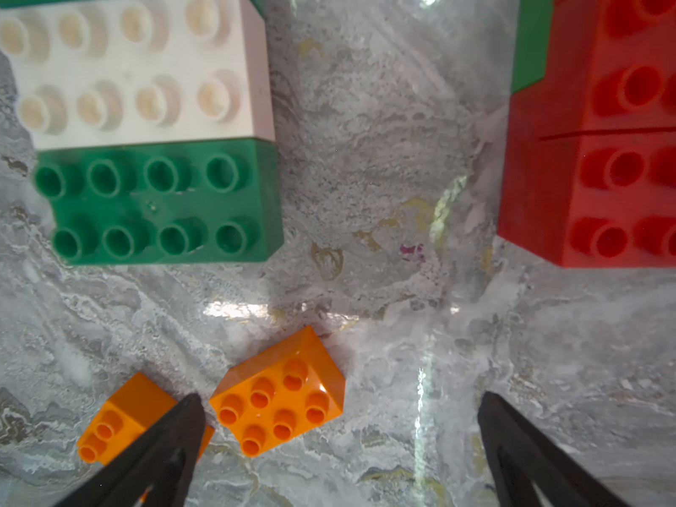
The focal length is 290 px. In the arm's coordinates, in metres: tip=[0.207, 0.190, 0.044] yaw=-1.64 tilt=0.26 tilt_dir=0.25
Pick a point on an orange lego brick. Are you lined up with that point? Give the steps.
Orange lego brick: at (280, 393)
Where the gripper would land: (347, 349)
Gap right in the picture ≈ -0.026 m
Gap up in the picture ≈ -0.010 m
Picture right, in the arm's axes = (cos(yaw), sin(yaw)) = (cos(-1.64), sin(-1.64)) = (-0.069, -0.998)
Picture up, in the arm's axes = (-sin(yaw), cos(yaw)) = (0.998, -0.069)
Move = gap right * picture right + gap up * picture up = -0.026 * (-0.069, -0.998) + (-0.010) * (0.998, -0.069) = (-0.008, 0.027) m
Target = tip + move = (0.207, 0.190) + (-0.008, 0.027) = (0.199, 0.217) m
Distance to move = sqrt((-0.008)^2 + 0.027^2) = 0.028 m
Lined up (within 0.02 m)? 0.028 >= 0.02, so no
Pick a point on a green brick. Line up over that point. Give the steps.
Green brick: at (173, 203)
Where the gripper would land: (347, 349)
Gap right in the picture ≈ -0.048 m
Gap up in the picture ≈ 0.064 m
Picture right, in the arm's axes = (cos(yaw), sin(yaw)) = (cos(-1.64), sin(-1.64)) = (-0.069, -0.998)
Picture up, in the arm's axes = (-sin(yaw), cos(yaw)) = (0.998, -0.069)
Move = gap right * picture right + gap up * picture up = -0.048 * (-0.069, -0.998) + 0.064 * (0.998, -0.069) = (0.067, 0.043) m
Target = tip + move = (0.207, 0.190) + (0.067, 0.043) = (0.274, 0.233) m
Distance to move = sqrt(0.067^2 + 0.043^2) = 0.080 m
Lined up to begin with (within 0.02 m)? 0.080 >= 0.02, so no
